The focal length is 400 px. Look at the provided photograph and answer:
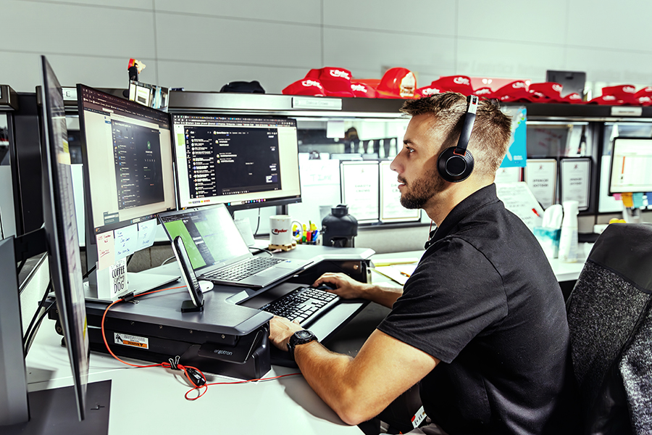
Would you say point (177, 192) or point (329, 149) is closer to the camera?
point (177, 192)

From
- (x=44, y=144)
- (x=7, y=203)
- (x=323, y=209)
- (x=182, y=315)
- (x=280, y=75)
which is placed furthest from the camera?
(x=280, y=75)

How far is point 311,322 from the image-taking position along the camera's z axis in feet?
3.51

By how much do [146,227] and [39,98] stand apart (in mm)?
560

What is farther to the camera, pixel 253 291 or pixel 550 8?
pixel 550 8

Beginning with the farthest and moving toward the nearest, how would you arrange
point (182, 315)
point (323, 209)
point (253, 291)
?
point (323, 209) > point (253, 291) > point (182, 315)

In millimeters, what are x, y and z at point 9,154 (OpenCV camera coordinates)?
(-992, -199, 1256)

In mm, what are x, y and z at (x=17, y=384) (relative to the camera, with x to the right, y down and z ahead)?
(-526, 285, 684)

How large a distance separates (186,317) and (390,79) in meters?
1.27

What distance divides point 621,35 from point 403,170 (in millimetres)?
2767

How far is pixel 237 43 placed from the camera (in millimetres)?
2230

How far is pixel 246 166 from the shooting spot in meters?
1.48

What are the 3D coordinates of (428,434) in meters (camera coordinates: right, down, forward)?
(0.23, 0.50, 0.92)

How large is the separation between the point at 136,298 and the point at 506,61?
8.60 feet

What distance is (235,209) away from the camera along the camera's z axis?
145 cm

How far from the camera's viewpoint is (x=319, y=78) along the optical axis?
159 centimetres

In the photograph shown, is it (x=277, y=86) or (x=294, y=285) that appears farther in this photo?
(x=277, y=86)

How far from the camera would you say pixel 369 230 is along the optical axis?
6.46ft

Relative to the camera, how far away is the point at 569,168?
7.13 feet

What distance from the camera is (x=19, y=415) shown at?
690 mm

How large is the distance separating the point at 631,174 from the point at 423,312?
205 cm

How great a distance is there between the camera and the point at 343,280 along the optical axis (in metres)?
1.31

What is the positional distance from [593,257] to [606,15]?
2.61 meters
